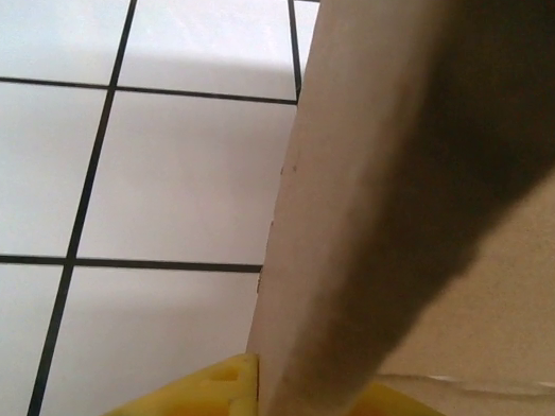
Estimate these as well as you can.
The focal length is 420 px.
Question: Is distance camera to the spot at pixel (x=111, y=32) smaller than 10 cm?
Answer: no

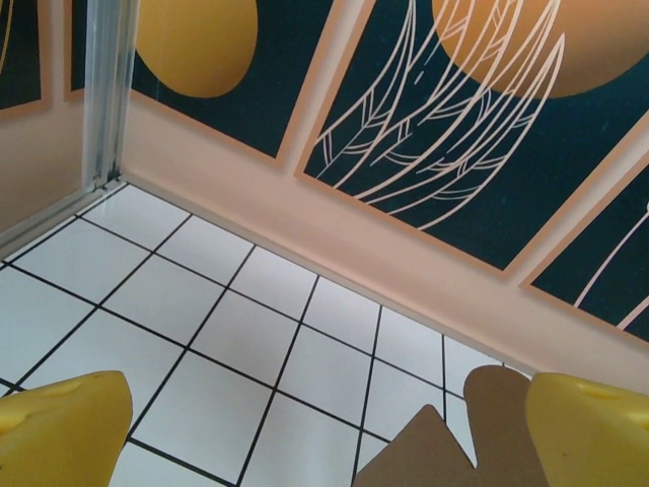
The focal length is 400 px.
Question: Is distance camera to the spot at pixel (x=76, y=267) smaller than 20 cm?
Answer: no

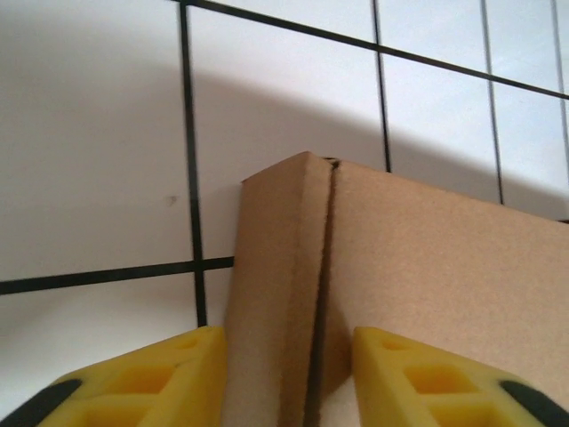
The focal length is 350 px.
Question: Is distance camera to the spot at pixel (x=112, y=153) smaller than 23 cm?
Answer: yes

